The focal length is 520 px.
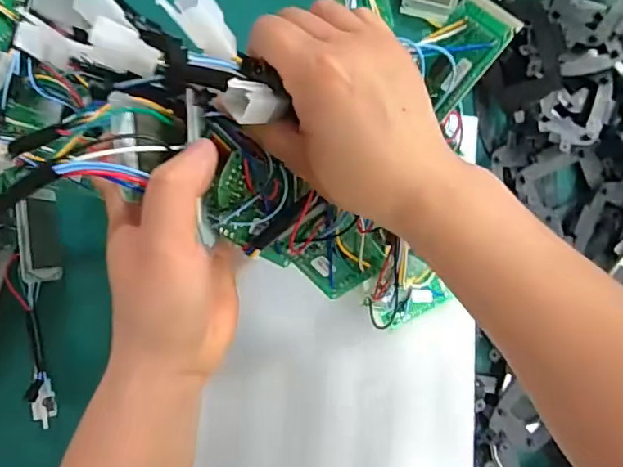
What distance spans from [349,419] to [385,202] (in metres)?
0.274

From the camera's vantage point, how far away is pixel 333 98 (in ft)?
0.746

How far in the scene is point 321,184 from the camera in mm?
253

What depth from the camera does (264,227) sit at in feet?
1.007

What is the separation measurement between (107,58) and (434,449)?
0.402 metres

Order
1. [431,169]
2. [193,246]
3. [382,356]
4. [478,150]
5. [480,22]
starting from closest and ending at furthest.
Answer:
1. [193,246]
2. [431,169]
3. [480,22]
4. [382,356]
5. [478,150]

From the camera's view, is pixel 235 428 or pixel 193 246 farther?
pixel 235 428

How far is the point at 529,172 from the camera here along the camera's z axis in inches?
20.05

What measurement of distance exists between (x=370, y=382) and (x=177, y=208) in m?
0.301

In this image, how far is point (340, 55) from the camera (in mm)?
227

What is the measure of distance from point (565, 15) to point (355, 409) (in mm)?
413

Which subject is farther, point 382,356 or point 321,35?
point 382,356

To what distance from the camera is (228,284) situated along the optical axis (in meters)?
0.273

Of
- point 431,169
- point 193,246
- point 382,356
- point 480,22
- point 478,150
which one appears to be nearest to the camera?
point 193,246

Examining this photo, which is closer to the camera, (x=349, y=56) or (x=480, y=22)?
(x=349, y=56)

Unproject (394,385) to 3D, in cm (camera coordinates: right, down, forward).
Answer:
(7.2, 13.4, 45.8)

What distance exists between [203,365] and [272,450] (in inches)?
9.72

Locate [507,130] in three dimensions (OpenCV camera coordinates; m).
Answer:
(0.184, -0.097, 0.499)

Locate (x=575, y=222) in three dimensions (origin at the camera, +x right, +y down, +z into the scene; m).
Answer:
(0.250, -0.009, 0.503)

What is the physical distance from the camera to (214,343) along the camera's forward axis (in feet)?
0.819

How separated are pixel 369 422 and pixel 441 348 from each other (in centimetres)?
9.1

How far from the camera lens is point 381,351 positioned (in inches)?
17.92

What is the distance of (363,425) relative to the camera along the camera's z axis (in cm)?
45.7
